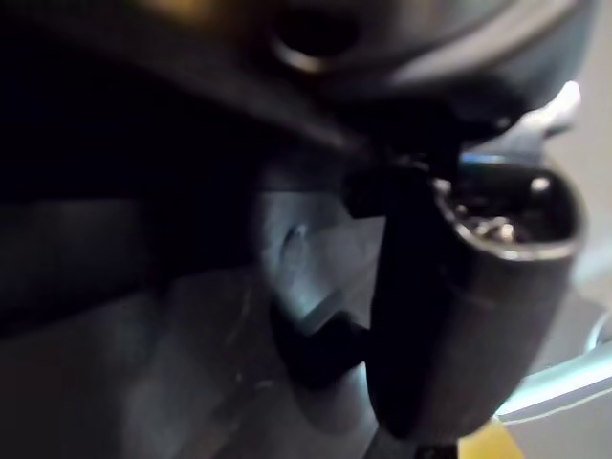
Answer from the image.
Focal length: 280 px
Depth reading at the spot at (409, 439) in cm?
Roughly 7.4 centimetres.

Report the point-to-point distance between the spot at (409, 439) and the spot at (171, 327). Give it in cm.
Roughly 6.5 centimetres.

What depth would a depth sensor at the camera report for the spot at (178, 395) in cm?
Roughly 6.3 centimetres.

